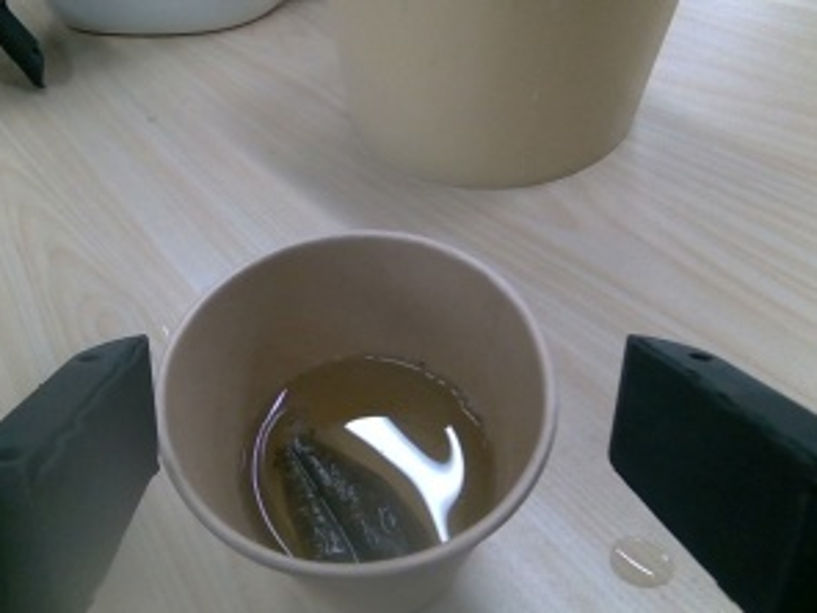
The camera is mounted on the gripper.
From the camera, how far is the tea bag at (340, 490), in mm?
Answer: About 138 mm.
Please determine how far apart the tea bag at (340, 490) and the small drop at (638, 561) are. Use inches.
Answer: About 3.4 in.
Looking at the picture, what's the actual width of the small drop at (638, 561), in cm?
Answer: About 1.6 cm.
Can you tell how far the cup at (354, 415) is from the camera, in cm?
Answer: About 14.9 cm.
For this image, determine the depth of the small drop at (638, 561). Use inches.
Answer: About 6.3 in.
